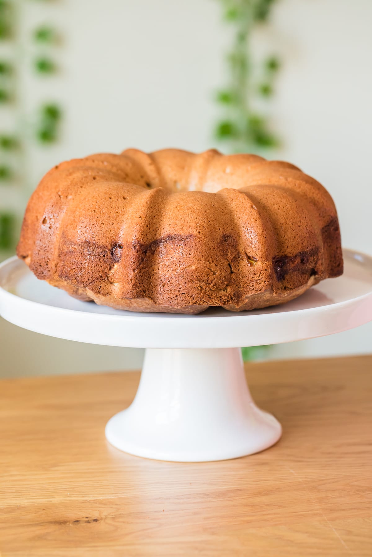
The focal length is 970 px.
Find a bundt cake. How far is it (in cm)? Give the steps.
Location: (182, 231)
Edges: (23, 226), (338, 235)
Span in pixels = sqrt((338 - 23)^2 + (235 - 226)^2) = 315 px
Physical span: about 23.3 cm
Distance = focal length * physical span / span in pixels = 970 * 23.3 / 315 = 71.7 cm
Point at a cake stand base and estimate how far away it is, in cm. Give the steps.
Location: (192, 410)
Edges: (108, 421), (272, 416)
Span in pixels = sqrt((272 - 108)^2 + (421 - 416)^2) = 164 px
Physical span: about 13.3 cm
Distance = focal length * physical span / span in pixels = 970 * 13.3 / 164 = 78.7 cm
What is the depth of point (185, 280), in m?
0.685
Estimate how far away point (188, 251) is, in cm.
68.7
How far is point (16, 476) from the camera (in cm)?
75.8
